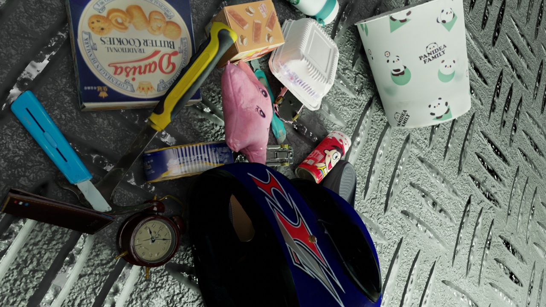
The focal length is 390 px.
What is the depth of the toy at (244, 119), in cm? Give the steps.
Opposite edges: (242, 61), (251, 162)
Physical span across the line of sight ≈ 16.5 cm
Apparent span = √((251 - 242)² + (162 - 61)²) = 101 px
Depth = focal length · physical span / apparent span = 390 · 16.5 / 101 = 63.7 cm
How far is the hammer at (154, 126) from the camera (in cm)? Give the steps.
Opposite edges: (235, 32), (105, 212)
Physical span across the line of sight ≈ 31.7 cm
Apparent span = √((235 - 105)² + (212 - 32)²) = 222 px
Depth = focal length · physical span / apparent span = 390 · 31.7 / 222 = 55.7 cm
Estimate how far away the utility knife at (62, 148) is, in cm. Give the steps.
Opposite edges: (18, 96), (105, 212)
Physical span across the line of sight ≈ 19.0 cm
Apparent span = √((105 - 18)² + (212 - 96)²) = 145 px
Depth = focal length · physical span / apparent span = 390 · 19.0 / 145 = 51.1 cm
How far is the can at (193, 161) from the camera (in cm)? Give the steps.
Opposite edges: (143, 167), (232, 152)
Physical span across the line of sight ≈ 14.3 cm
Apparent span = √((232 - 143)² + (167 - 152)²) = 90 px
Depth = focal length · physical span / apparent span = 390 · 14.3 / 90 = 62.0 cm
